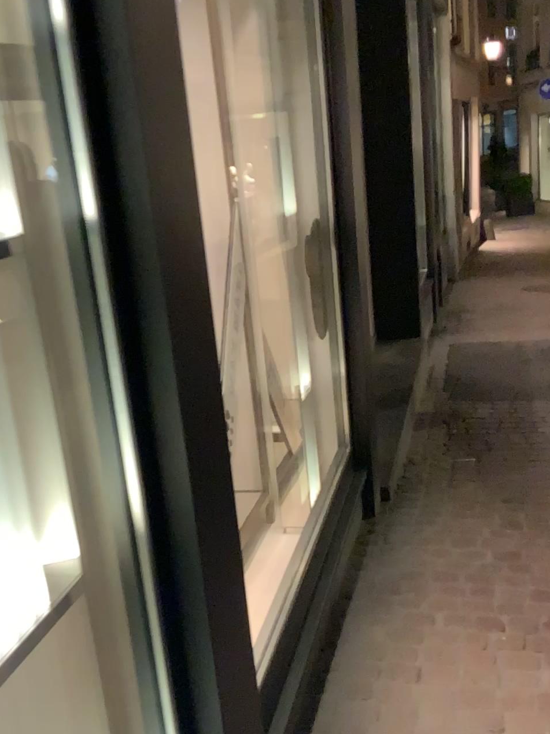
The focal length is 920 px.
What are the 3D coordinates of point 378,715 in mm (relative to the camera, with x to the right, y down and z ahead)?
(265, 891, 2315)

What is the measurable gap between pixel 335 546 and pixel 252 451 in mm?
737

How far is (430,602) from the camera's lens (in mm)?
2927

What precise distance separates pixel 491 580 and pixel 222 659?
1.64m

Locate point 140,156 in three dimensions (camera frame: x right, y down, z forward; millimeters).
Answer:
(-195, -303, 1333)

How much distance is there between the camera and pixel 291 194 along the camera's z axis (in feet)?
11.4

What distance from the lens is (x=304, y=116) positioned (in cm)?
332

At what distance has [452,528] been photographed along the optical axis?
3.54 meters

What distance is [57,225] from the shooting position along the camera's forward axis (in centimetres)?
139

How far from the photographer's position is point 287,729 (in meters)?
2.27

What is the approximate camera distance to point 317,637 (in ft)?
8.67

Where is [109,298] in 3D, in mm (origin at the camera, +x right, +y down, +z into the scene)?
(-241, -99, 1338)

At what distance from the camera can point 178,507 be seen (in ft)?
4.81

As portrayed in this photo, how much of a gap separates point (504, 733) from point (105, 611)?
1.19 m

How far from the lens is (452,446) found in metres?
4.59

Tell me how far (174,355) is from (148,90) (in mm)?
393
